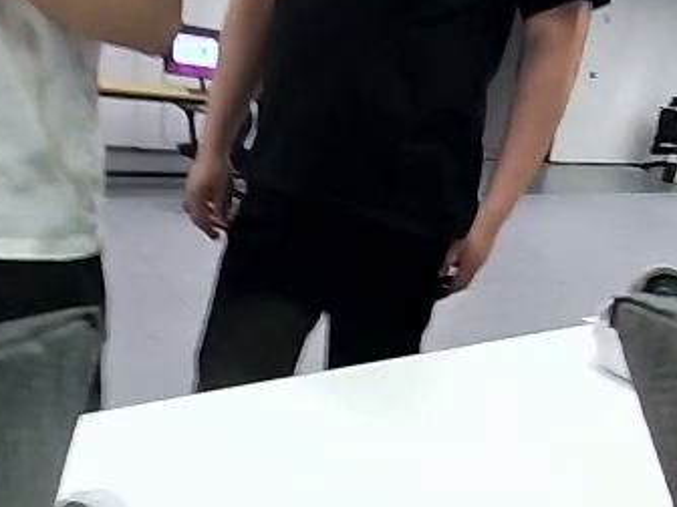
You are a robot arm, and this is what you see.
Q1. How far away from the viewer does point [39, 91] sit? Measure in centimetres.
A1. 68.1 cm.

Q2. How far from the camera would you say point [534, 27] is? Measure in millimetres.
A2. I'd say 913 mm.

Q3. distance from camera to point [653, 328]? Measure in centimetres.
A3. About 8.8 cm.

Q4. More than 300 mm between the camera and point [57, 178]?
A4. Yes

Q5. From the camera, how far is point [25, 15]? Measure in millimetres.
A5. 656 mm or so.

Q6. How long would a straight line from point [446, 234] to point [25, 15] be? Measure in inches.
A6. Looks like 24.1 in.

